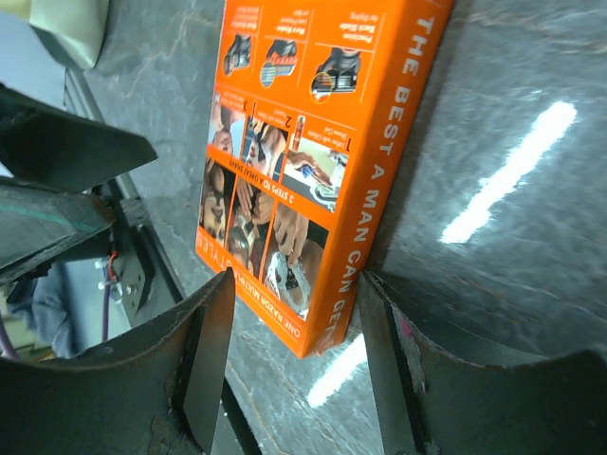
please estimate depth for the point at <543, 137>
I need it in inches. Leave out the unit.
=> 4.0
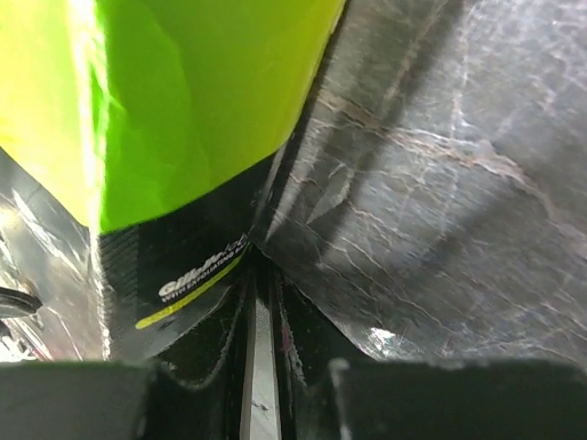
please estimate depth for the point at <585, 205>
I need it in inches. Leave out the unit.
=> 2.9
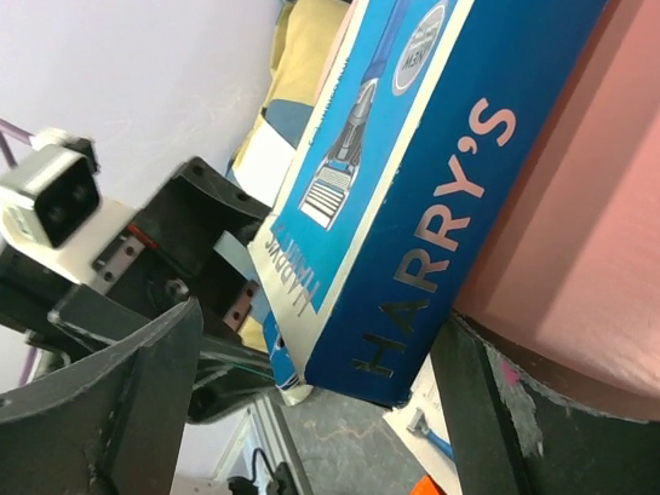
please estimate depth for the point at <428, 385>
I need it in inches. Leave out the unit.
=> 23.0
